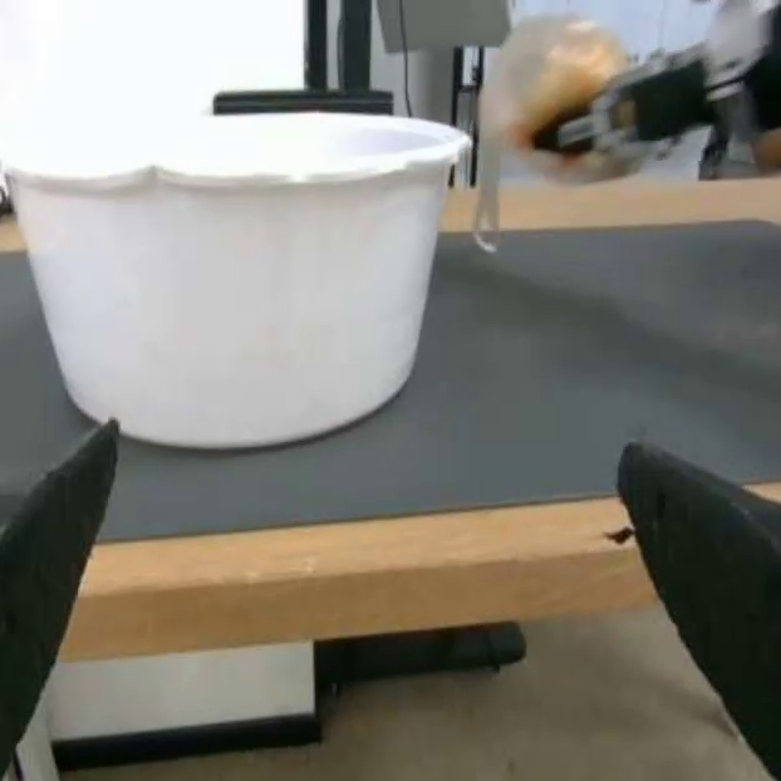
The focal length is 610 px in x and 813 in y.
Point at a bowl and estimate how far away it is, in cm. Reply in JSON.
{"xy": [230, 269], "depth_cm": 24.2}
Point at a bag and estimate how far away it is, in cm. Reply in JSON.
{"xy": [554, 78], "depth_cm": 37.8}
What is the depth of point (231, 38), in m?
0.760
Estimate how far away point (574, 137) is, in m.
0.385
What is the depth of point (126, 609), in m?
0.230
